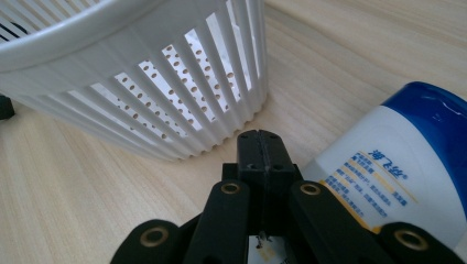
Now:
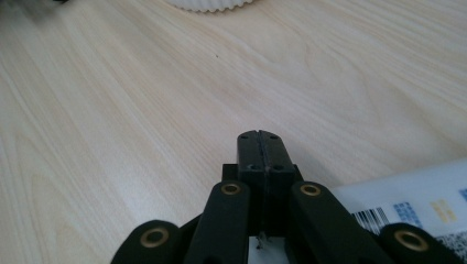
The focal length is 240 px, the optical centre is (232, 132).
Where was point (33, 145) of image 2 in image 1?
out of view
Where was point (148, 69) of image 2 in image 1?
[87, 237]
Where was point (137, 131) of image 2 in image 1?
out of view
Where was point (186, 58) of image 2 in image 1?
[131, 226]
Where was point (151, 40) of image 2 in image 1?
[94, 189]
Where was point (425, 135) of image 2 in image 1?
out of view
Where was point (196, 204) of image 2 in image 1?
out of view
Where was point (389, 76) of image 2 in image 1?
out of view
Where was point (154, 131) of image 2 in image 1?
out of view
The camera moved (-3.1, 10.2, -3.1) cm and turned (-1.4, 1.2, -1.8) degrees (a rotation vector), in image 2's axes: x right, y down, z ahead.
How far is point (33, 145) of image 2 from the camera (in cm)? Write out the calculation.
Same point in image 1: out of view, so can't triangulate
Depth by eye ~ 16.5 cm
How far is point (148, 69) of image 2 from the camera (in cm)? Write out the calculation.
Same point in image 1: (87, 237)
Lens distortion: small
Without the rotation = (87, 237) rotated by (1.4, -1.2, 1.8) degrees = (78, 227)
Shift in y = 227 - 69 = 158 px
Pixels from centre = 227 - 132 = 95 px
Depth = (focal length * move down - pixels from centre * move ahead) / shift = (240 * 10.2 - 95 * (-3.1)) / 158 = (2448 - (-294.5)) / 158 = 2742.5 / 158 = 17.4 cm
